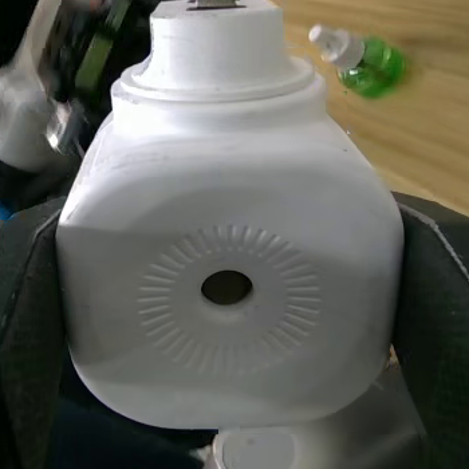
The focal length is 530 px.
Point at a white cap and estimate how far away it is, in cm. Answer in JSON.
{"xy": [341, 47], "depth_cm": 39.4}
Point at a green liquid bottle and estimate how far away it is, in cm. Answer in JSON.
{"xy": [370, 67], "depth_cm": 40.3}
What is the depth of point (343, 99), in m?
0.448
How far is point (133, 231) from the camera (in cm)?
7.9
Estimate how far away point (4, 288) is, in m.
0.069
